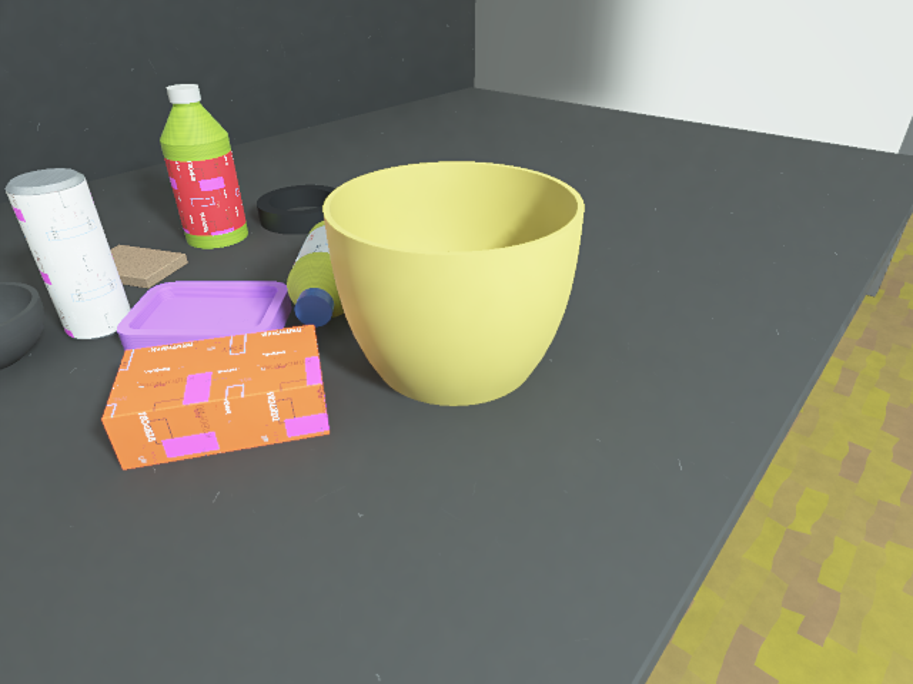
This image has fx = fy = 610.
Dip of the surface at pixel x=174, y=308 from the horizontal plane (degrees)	0
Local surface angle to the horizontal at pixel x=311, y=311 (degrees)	90
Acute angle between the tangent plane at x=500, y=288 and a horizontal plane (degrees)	88
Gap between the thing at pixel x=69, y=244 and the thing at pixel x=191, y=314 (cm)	0.9
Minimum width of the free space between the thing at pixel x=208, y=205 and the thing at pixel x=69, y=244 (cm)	14.2
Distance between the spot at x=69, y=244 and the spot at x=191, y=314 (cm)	10.7
